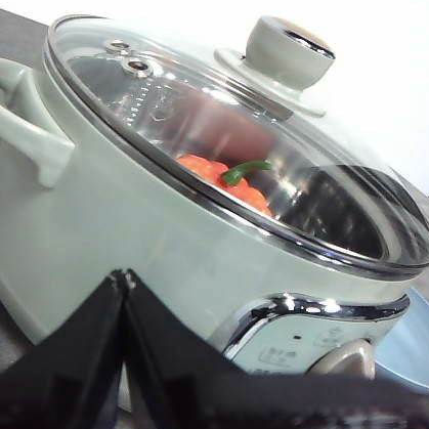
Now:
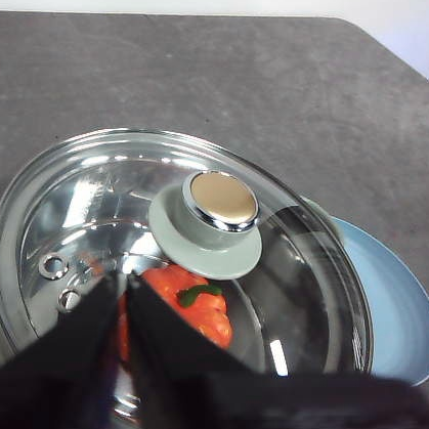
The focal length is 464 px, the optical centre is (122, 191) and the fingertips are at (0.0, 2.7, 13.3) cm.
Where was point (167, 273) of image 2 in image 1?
[207, 160]
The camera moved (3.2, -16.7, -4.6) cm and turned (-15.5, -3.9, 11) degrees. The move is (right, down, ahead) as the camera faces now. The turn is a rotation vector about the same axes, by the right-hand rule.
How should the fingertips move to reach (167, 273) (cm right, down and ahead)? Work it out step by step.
Match in image 1: (207, 160)
Lens distortion: small
With the camera's turn undone = (207, 160) rotated by (15.5, 3.9, -11) degrees = (226, 7)
Parallax in y = 7 − 273 = -266 px
Pixels from centre = 7 − 191 = -184 px
Depth = (focal length × move down − pixels from centre × move ahead) / parallax = (464 × (-16.7) − (-184) × (-4.6)) / (-266) = (-7748.8 − 846.4) / (-266) = -8595.2 / (-266) = 32.3 cm
Right of the camera = (x − centre x) × depth / focal length = (167 − 122) × 32.3 / 464 = 3.1 cm
Down from the camera = (y − centre y) × depth / focal length = (273 − 191) × 32.3 / 464 = 5.7 cm
Offset = (right, down, depth) − fingertips = (3.1, 5.7, 32.3) − (0.0, 2.7, 13.3) = (3.1, 3.0, 19.0) cm
Is that point where the fingertips would close? no
